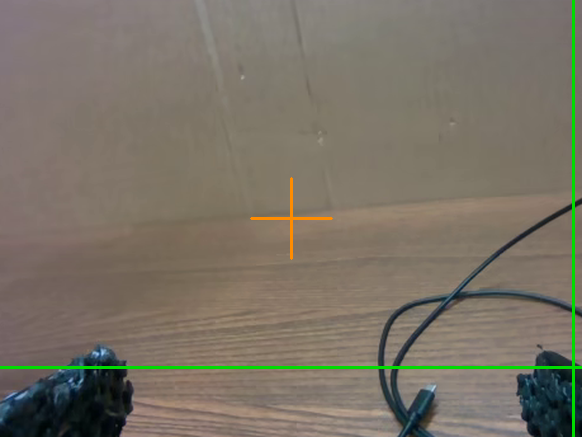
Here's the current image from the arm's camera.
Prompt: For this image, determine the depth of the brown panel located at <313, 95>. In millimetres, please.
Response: 601 millimeters

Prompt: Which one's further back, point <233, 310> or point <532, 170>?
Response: point <532, 170>

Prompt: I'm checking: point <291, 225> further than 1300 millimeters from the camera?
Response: nope

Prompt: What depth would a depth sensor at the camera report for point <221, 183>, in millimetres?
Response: 707 millimeters

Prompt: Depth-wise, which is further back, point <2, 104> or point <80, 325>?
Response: point <2, 104>

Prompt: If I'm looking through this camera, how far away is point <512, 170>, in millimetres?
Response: 552 millimeters

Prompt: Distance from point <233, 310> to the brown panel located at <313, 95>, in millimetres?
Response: 326 millimeters

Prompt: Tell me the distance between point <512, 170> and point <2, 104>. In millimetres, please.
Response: 861 millimeters

